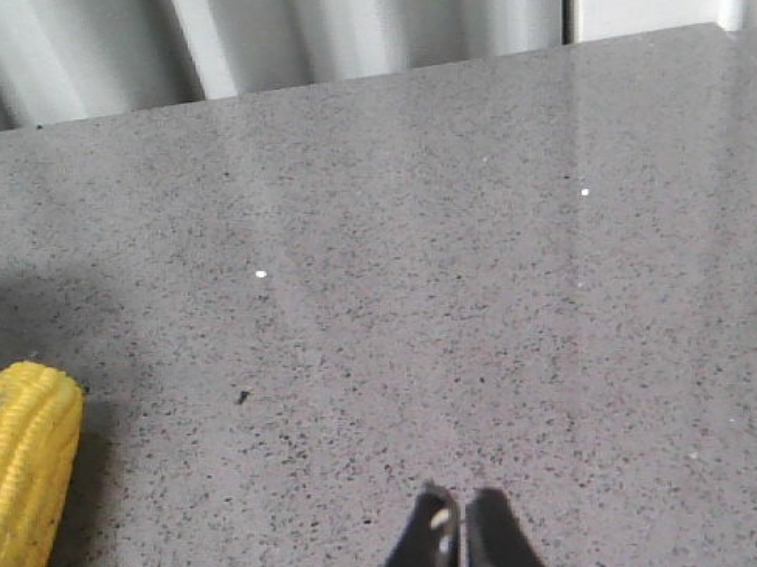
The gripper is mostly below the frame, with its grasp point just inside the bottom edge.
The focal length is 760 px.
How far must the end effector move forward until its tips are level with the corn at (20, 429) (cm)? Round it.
about 17 cm
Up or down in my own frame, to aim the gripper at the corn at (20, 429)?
down
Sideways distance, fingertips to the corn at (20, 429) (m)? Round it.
left by 0.17 m
